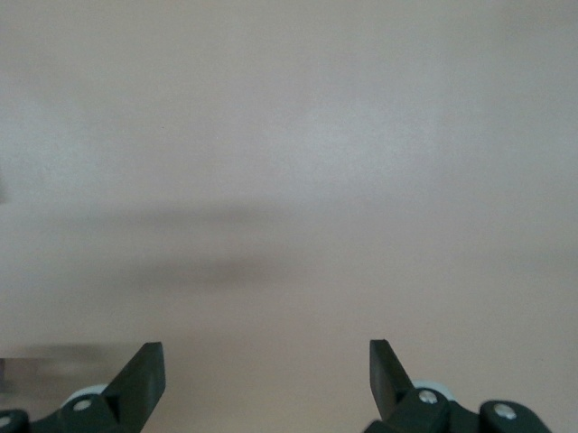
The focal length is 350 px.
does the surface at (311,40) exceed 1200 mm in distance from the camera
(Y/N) N
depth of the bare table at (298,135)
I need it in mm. 526 mm from the camera.
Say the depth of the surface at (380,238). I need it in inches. 21.6 in, roughly.
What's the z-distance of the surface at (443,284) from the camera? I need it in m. About 0.560 m.
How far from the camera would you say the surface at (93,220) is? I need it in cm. About 54.2 cm.
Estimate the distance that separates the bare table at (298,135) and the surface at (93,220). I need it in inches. Just about 13.6 in.
